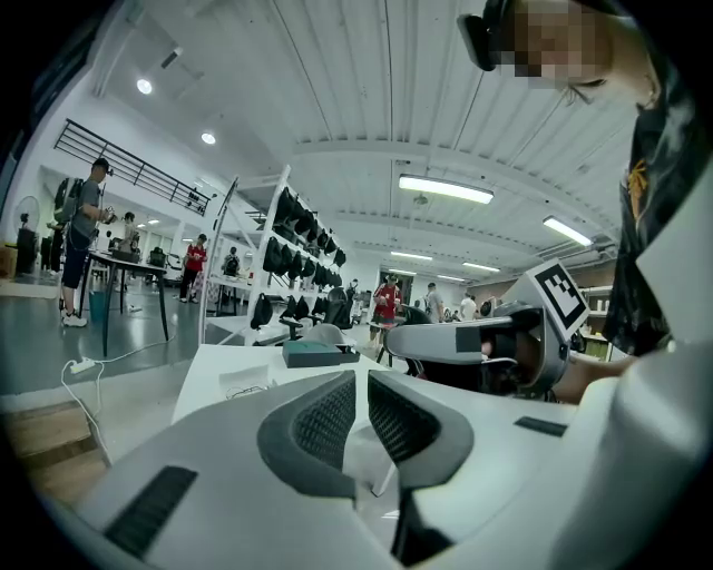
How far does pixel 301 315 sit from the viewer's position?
1.680 metres

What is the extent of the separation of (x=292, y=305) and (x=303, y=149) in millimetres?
1921

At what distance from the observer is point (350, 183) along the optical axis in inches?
98.85

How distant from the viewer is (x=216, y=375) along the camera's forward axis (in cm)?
41.8

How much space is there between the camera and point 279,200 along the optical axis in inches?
43.76

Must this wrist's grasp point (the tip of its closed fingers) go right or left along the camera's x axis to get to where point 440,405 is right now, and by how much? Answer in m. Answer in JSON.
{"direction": "right", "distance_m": 0.029}

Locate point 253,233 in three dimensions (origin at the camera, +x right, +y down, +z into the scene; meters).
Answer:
(-0.809, -0.413, 1.132)

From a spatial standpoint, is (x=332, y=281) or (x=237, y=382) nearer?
(x=237, y=382)

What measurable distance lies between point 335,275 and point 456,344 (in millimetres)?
2551

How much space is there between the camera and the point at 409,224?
10.751ft

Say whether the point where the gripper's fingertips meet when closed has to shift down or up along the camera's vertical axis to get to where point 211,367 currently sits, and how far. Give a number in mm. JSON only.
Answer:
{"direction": "down", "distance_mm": 232}

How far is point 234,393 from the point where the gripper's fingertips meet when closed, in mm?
516

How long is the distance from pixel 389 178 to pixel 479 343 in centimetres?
274.0

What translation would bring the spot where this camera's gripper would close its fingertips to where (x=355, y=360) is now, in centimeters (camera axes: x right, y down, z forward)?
(-2.5, 31.2, 69.0)

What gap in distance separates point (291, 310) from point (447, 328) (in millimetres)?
1525

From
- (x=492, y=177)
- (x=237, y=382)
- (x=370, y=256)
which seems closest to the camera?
(x=237, y=382)

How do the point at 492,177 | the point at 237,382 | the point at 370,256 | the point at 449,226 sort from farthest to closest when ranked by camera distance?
the point at 370,256, the point at 449,226, the point at 492,177, the point at 237,382

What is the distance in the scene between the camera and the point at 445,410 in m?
0.062

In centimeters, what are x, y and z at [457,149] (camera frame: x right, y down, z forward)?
(110.4, -155.3, 142.4)

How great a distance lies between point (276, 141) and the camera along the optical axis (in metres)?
1.487

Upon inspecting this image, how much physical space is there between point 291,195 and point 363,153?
1088 millimetres

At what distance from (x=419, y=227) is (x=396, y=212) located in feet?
1.956

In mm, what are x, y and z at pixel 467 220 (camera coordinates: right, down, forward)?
(2115, -1299, 2848)

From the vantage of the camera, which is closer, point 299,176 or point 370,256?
point 299,176

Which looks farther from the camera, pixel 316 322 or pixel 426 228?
pixel 426 228

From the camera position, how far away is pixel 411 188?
6.181 feet

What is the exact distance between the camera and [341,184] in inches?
101.32
